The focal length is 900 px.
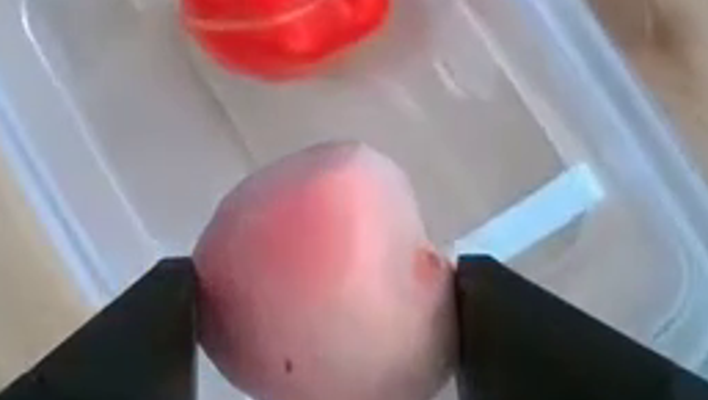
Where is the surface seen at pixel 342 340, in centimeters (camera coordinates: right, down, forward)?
(-0.1, 1.5, 9.6)

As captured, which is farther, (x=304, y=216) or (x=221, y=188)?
(x=221, y=188)

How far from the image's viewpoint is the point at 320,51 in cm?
21.6

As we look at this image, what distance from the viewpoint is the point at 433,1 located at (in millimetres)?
257

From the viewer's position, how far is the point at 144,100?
281 millimetres

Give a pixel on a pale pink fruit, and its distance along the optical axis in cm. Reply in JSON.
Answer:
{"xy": [323, 302], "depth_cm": 9.6}

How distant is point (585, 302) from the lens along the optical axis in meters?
0.26

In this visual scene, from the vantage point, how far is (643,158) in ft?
0.82

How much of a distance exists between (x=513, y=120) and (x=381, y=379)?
16.9 cm

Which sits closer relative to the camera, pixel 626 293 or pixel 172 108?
pixel 626 293

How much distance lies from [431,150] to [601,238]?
52mm

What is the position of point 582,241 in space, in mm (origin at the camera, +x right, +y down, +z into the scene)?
(62, 11, 257)

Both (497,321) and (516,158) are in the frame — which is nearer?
(497,321)

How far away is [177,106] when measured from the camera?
27.9 cm

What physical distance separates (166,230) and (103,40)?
6.5 cm

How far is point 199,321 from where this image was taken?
0.10 m

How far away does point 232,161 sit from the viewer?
27.7cm

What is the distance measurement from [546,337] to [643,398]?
1.3 centimetres
